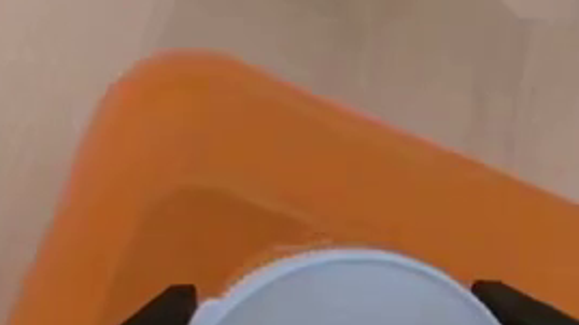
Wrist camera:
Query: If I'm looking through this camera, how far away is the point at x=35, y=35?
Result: 196 millimeters
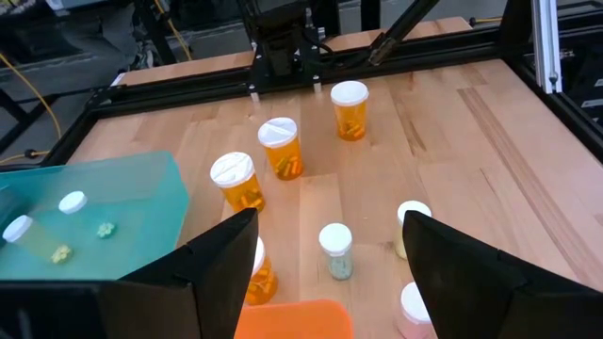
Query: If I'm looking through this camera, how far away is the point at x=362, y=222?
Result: 328 millimeters
